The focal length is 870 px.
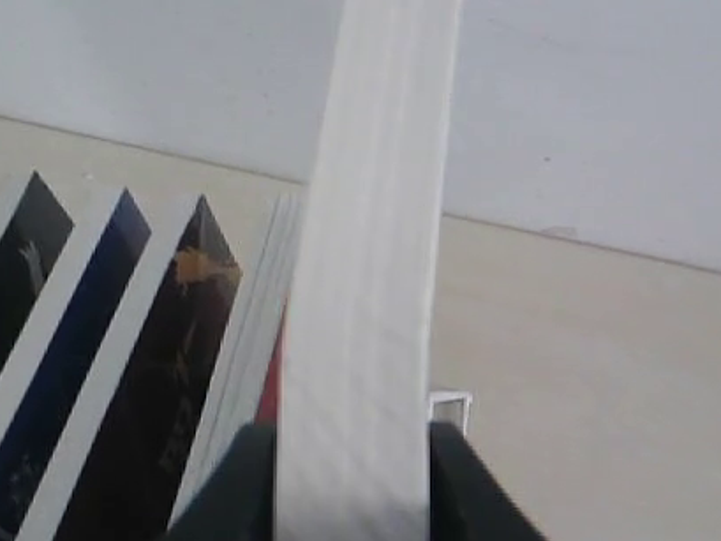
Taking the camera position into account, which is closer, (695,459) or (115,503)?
(115,503)

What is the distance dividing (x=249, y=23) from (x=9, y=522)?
0.302 meters

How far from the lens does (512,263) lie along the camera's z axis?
517mm

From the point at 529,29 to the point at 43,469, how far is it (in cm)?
28.2

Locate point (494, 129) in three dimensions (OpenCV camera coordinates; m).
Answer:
(0.072, -0.076, 0.467)

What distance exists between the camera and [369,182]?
0.100 m

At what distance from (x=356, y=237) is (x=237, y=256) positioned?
446 mm

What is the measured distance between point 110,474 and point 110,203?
9.7 centimetres

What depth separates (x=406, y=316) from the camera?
0.094 m

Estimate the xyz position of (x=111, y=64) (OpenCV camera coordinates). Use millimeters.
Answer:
(-155, -129, 540)

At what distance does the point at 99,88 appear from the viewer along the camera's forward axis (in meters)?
0.566

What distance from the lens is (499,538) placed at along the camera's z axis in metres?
0.081

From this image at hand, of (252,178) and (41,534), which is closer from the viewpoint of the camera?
(41,534)

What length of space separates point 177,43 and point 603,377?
0.304m

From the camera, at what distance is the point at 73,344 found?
10.87 inches

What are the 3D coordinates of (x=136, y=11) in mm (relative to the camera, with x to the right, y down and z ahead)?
(-127, -147, 490)

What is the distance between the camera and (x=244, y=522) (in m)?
0.085

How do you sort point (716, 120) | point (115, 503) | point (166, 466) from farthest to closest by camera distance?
point (716, 120), point (166, 466), point (115, 503)

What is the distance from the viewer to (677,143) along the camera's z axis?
0.430 metres

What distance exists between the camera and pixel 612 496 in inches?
16.95

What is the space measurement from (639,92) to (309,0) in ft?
0.551

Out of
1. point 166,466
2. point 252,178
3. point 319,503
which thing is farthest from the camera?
point 252,178

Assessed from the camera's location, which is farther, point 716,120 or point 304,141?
point 304,141
